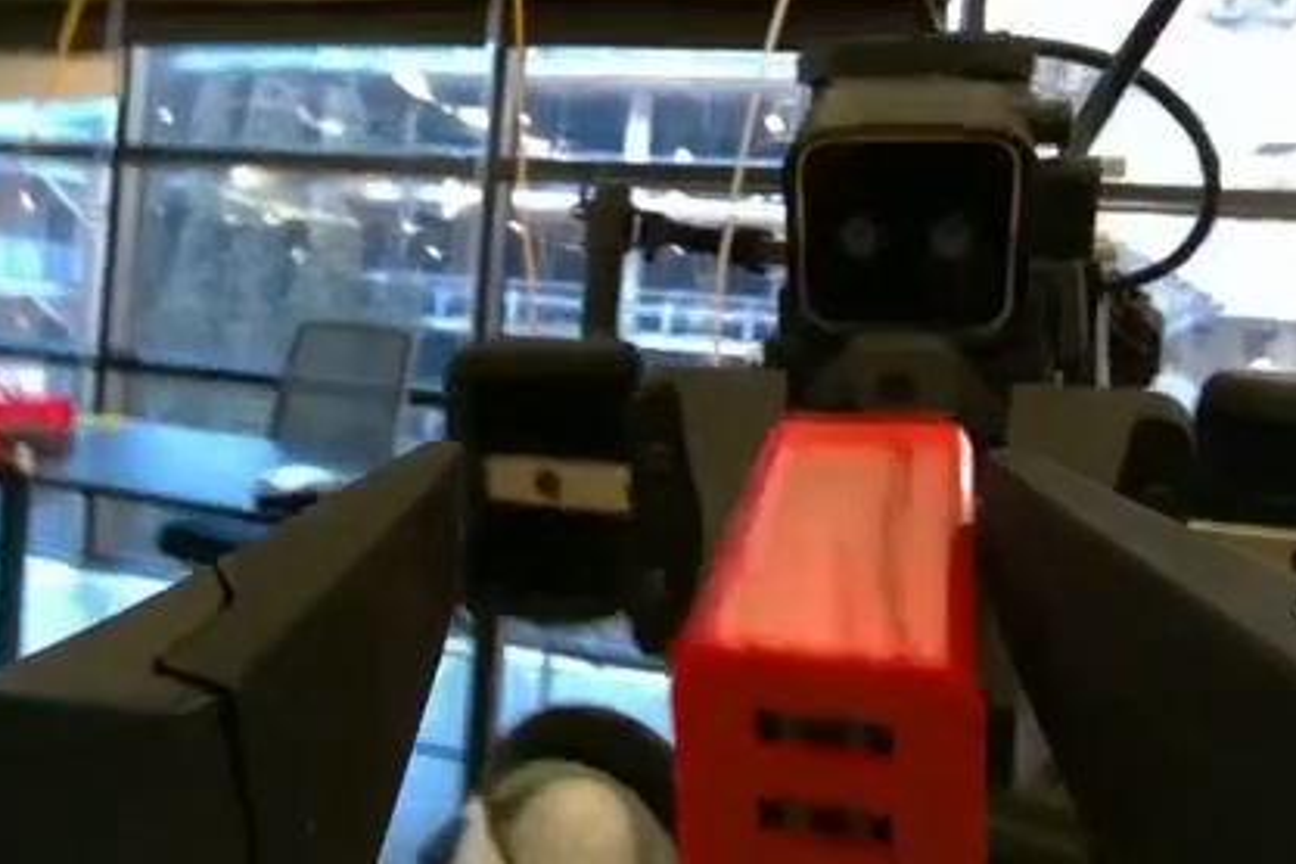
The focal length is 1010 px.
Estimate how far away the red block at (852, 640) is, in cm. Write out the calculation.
Physical size ~ 2.5 cm
Edge pixels: (682, 640), (977, 640)
Apparent size = 977 - 682 = 295 px
Distance from the camera = focal length * physical size / apparent size = 1010 * 2.5 / 295 = 8.6 cm
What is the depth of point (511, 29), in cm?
349.1
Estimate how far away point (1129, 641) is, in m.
0.079
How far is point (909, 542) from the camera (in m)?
0.097
